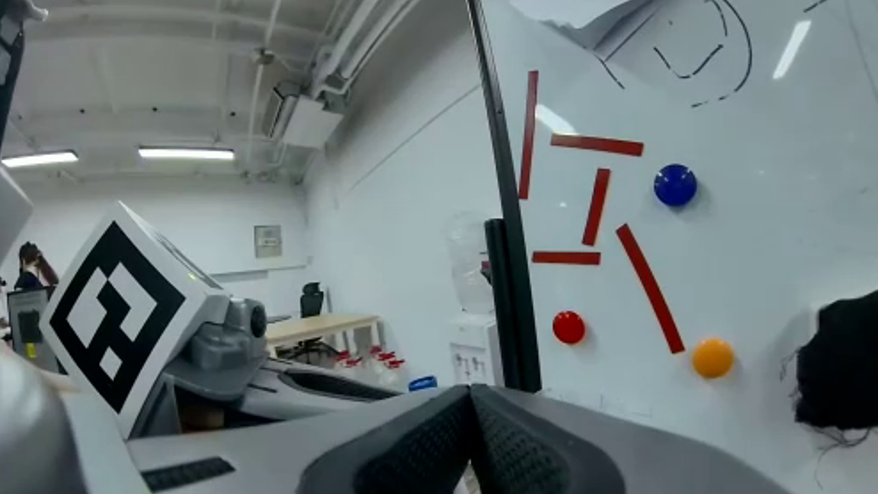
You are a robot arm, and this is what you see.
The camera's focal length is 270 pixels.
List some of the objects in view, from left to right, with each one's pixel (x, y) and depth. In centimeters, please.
- wooden table: [283, 333], 221.2 cm
- black office chair: [311, 297], 343.5 cm
- red round magnet: [569, 327], 21.9 cm
- red magnetic strip: [603, 176], 19.9 cm
- red magnetic strip: [626, 237], 19.0 cm
- red magnetic strip: [626, 148], 18.4 cm
- blue round magnet: [676, 185], 15.4 cm

